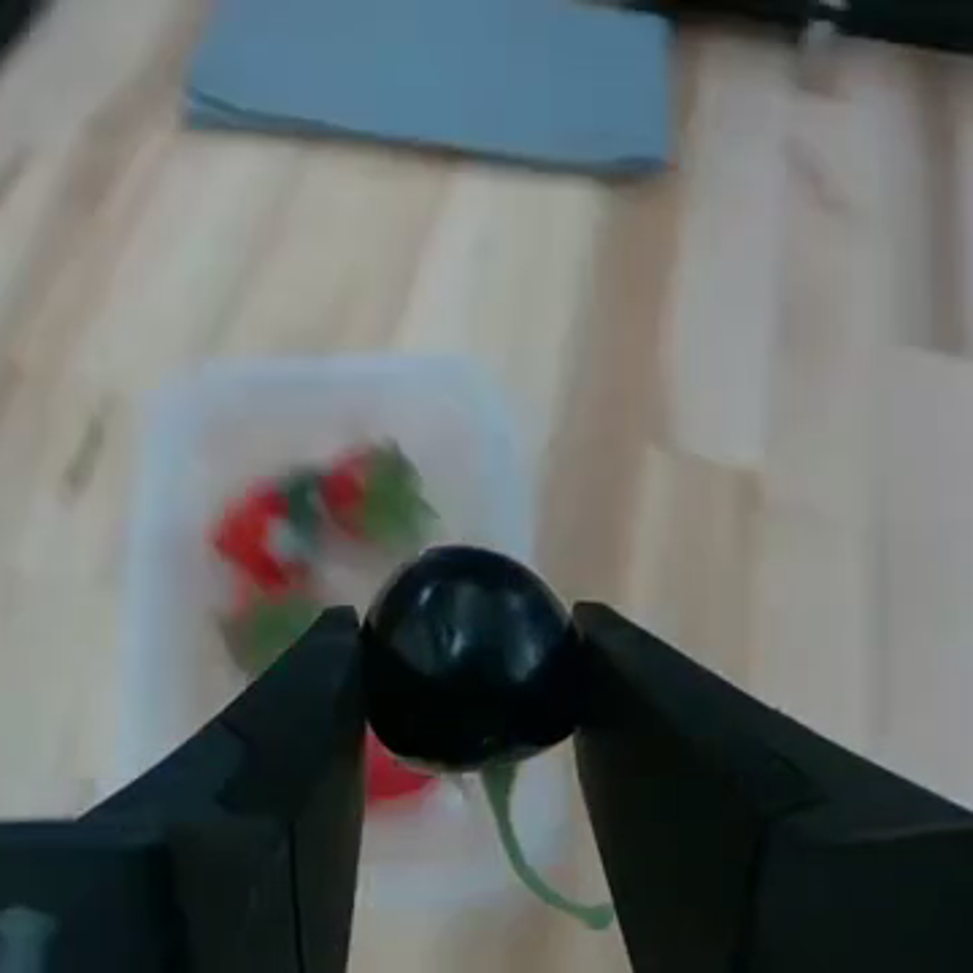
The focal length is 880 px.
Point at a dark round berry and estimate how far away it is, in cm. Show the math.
Pixel: (463, 658)
Endpoints: (392, 753), (575, 730)
Apparent size = √((575 - 392)² + (753 - 730)²) = 184 px
Actual size ≈ 2.0 cm
Depth = focal length · actual size / apparent size = 880 · 2.0 / 184 = 9.6 cm
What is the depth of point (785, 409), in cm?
36.0
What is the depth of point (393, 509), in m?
0.31
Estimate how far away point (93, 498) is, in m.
0.34
